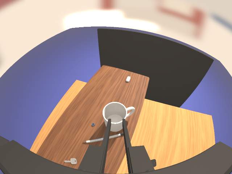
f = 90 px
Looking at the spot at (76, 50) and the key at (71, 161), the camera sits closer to the key at (71, 161).
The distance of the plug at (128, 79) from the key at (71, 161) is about 425 millimetres.
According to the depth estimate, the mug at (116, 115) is 334 millimetres from the camera.
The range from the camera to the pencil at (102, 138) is 270 millimetres.
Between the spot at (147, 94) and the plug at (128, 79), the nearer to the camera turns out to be the plug at (128, 79).
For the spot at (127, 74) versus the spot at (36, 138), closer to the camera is the spot at (36, 138).
